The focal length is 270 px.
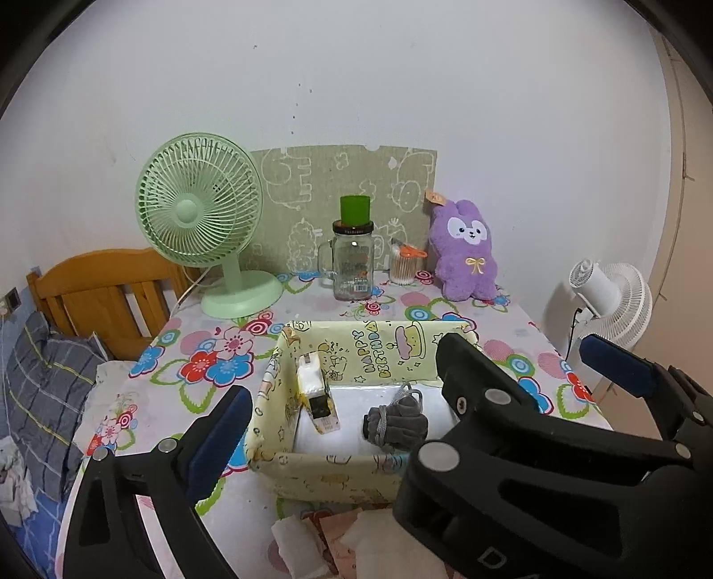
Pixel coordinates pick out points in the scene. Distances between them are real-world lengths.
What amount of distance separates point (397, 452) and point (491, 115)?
66.5 centimetres

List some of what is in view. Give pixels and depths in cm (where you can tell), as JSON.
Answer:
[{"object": "yellow fabric box", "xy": [338, 472], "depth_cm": 15.2}, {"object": "purple plush rabbit", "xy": [468, 249], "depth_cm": 49.2}, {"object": "grey drawstring pouch", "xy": [396, 422], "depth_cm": 23.8}, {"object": "glass jar", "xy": [351, 263]}, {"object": "cotton-swab jar", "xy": [404, 267], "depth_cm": 54.7}, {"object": "green cup", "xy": [355, 209], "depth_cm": 43.3}]

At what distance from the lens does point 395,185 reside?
0.537m

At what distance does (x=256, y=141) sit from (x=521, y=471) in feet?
2.026

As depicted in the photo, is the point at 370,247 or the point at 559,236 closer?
the point at 370,247

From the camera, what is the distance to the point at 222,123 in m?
0.423

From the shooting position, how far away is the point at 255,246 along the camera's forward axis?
1.913 ft

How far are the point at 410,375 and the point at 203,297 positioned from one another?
0.428 meters

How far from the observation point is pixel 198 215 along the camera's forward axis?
31.8 centimetres

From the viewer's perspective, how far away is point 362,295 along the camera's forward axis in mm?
502

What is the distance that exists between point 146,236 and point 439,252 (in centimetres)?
54.1

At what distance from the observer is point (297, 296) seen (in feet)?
1.719

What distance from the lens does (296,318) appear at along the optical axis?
1.508 feet

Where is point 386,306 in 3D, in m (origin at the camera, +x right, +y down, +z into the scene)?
(0.049, -0.008, 0.492)

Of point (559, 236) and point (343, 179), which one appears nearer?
point (343, 179)

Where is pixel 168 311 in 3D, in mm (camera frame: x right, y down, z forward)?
(-536, 2, 637)

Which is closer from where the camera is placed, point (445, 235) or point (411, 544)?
point (411, 544)

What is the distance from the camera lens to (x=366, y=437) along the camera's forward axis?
0.818 feet
